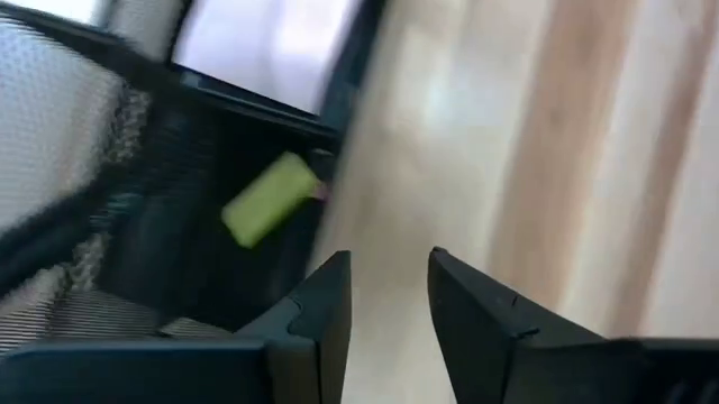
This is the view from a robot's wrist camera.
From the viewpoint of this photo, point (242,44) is 0.183 m away.
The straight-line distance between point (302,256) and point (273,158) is 0.051 m.
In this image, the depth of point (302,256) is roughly 0.184 m.
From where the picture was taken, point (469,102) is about 0.193 m away.
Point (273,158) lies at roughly 0.182 m from the camera.
